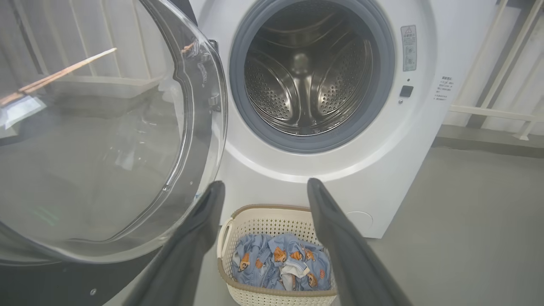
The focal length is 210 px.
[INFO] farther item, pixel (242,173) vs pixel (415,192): Pixel (415,192).
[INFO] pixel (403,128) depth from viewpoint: 45 centimetres.
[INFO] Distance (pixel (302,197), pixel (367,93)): 30 centimetres.
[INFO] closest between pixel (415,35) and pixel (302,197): Pixel (415,35).
